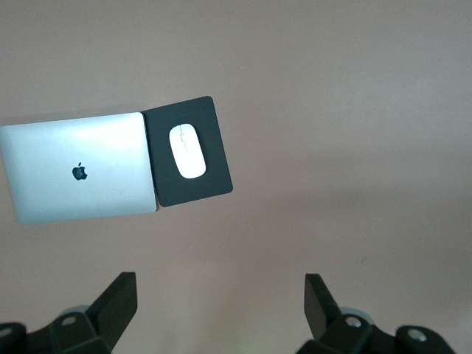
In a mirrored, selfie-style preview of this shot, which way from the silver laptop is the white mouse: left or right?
left

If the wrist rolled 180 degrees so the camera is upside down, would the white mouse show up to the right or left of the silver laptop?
left

